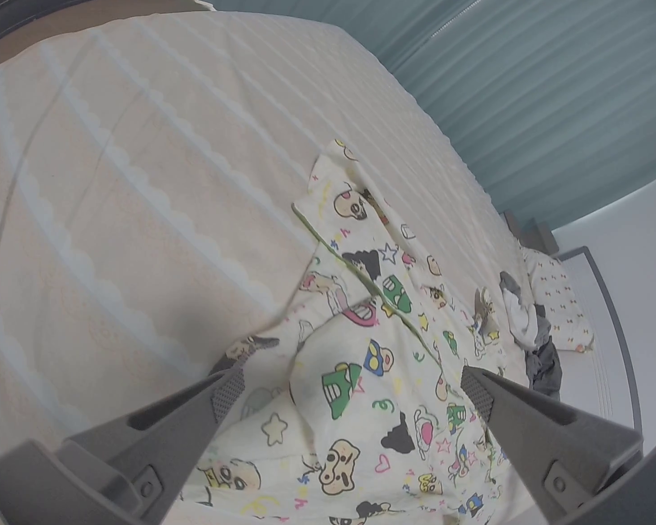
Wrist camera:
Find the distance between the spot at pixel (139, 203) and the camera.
0.15 meters

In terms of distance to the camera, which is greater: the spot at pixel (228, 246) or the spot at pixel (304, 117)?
the spot at pixel (304, 117)

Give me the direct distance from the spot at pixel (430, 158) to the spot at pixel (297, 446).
0.74 meters

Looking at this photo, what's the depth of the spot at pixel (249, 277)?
0.19 meters

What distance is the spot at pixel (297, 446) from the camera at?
0.15 meters

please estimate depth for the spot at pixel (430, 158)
0.63 meters

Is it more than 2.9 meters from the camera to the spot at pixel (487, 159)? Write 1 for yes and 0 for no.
0

